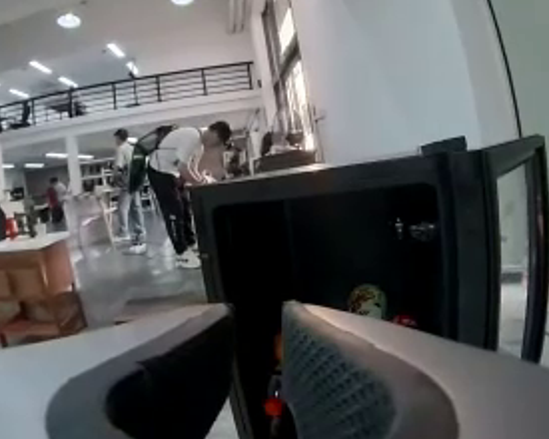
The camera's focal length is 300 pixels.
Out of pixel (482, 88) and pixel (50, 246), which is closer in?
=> pixel (482, 88)
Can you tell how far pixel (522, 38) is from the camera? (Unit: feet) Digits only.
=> 3.2
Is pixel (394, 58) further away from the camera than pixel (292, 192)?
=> Yes.
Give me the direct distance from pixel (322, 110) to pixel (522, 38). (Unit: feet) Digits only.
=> 7.5
